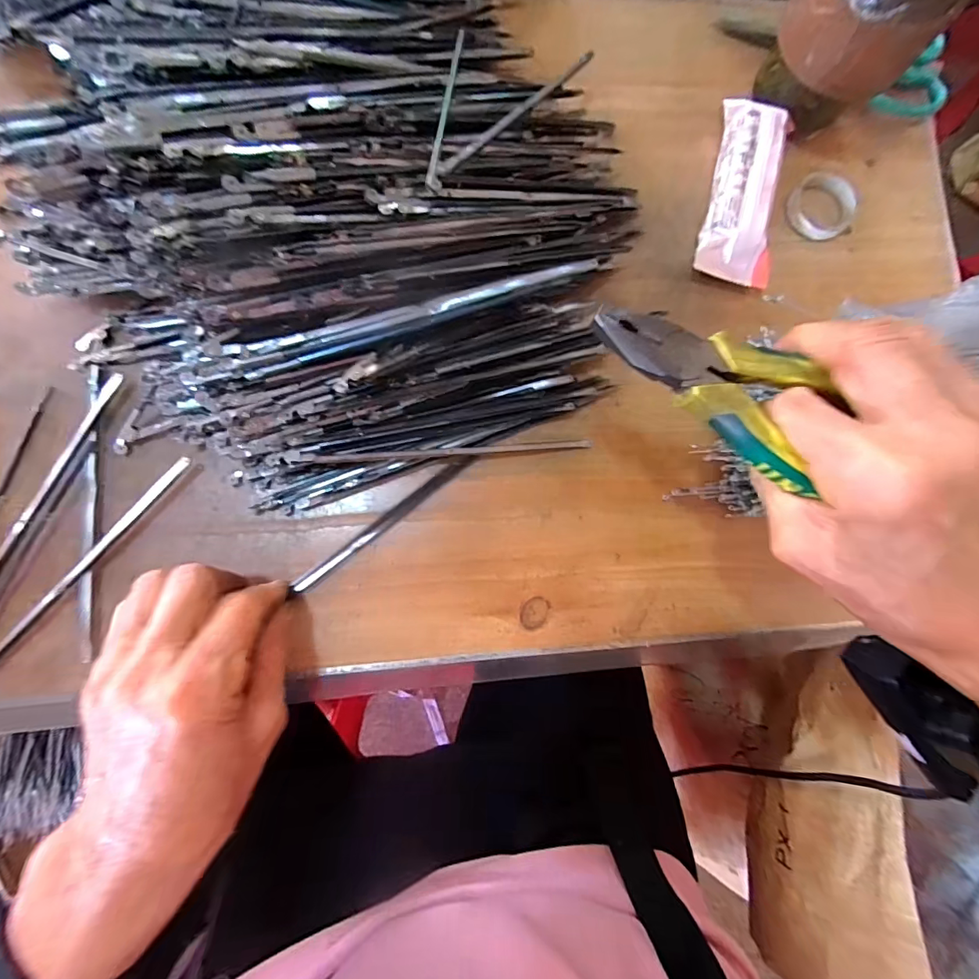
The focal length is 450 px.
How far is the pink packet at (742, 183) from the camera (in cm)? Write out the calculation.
Opposite edges: (761, 103), (728, 283)
True size ≈ 12.5 cm
Size in pixels = √((761 − 728)² + (283 − 103)²) = 183 px
Distance from the camera = focal length × true size ÷ size in pixels = 450 × 12.5 ÷ 183 = 30.7 cm
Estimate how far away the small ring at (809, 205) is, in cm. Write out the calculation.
Opposite edges: (785, 207), (858, 207)
True size ≈ 5.3 cm
Size in pixels = 858 − 785 = 73 px
Distance from the camera = focal length × true size ÷ size in pixels = 450 × 5.3 ÷ 73 = 32.7 cm
